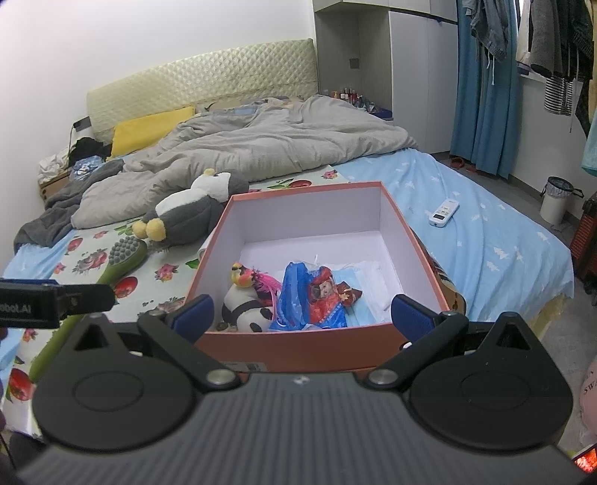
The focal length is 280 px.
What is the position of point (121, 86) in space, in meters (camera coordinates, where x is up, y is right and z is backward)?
(1.085, -1.347, -1.521)

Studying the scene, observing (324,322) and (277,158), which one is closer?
(324,322)

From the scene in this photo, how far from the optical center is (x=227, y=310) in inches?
15.34

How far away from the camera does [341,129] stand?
1.063 m

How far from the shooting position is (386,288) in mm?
445

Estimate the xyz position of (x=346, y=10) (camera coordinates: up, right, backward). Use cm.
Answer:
(164.1, 32.6, -154.2)

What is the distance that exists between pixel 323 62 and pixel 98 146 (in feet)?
6.062

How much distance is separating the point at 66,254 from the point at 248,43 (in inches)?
74.18

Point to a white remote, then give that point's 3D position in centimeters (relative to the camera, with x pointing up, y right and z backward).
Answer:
(444, 213), at (4.6, 33.9, -60.0)

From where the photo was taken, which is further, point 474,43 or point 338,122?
point 474,43

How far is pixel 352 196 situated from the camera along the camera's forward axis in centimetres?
54.4

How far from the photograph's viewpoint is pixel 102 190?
0.844 metres

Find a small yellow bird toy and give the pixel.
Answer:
(241, 275)

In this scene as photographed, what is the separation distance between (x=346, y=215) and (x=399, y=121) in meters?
1.704

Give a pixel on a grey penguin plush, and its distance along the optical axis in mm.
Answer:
(187, 216), 561 mm

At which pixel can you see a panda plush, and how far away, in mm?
[246,308], 372 mm

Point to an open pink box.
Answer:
(299,336)

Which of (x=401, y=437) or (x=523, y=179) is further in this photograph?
(x=523, y=179)

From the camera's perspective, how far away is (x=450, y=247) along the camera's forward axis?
507 mm

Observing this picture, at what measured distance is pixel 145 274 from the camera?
545mm

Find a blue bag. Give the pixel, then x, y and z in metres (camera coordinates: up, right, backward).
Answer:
(317, 295), at (-0.089, 0.022, -0.388)

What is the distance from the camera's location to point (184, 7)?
1408 mm

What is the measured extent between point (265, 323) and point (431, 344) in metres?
0.302
